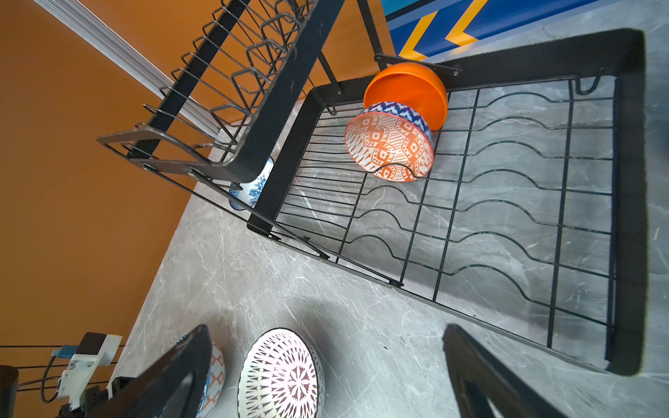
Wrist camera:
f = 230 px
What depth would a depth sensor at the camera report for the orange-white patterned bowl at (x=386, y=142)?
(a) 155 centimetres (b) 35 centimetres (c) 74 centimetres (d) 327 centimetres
b
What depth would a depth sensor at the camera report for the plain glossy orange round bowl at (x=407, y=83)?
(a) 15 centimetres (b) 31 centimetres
b
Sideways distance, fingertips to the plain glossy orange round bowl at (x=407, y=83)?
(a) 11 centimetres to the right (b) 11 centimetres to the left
a
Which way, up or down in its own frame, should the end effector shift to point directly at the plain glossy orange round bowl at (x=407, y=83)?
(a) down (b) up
b
